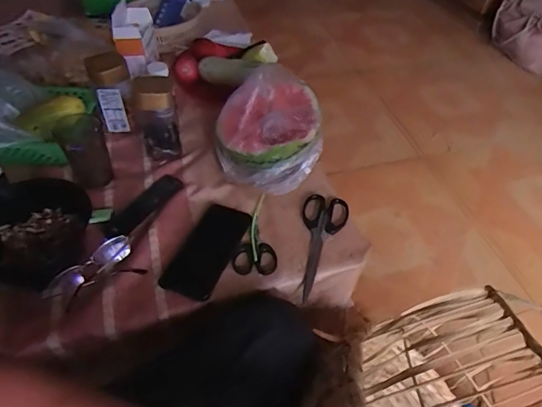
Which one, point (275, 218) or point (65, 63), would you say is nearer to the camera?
point (275, 218)

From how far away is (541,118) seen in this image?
1.578 m

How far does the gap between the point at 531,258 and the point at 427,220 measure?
0.967 feet

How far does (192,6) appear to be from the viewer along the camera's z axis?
1047mm

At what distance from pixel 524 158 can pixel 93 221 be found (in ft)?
4.591

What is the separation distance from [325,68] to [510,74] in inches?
33.06

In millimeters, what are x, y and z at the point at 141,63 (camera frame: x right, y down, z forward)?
(-253, -276, 809)

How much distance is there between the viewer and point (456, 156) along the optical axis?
1.422m

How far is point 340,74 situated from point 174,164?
1.358 m

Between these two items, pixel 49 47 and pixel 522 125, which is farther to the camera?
pixel 522 125

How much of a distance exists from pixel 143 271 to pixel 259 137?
0.827 feet

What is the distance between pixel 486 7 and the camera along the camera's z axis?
1908mm

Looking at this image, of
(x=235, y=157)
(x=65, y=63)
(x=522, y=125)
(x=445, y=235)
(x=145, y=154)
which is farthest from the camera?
(x=522, y=125)

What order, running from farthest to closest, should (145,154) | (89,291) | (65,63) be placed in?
(65,63) > (145,154) > (89,291)

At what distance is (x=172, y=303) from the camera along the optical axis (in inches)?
22.91

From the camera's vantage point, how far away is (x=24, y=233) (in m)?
0.627

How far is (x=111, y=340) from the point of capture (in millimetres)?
558

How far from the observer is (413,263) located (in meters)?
1.106

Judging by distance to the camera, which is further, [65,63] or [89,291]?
[65,63]

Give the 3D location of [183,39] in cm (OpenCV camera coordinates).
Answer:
(-21.0, -39.6, 98.5)

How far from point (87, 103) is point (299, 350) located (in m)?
0.578

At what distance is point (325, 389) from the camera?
18.64 inches

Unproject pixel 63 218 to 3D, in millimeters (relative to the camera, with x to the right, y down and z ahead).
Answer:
(-307, 20, 637)
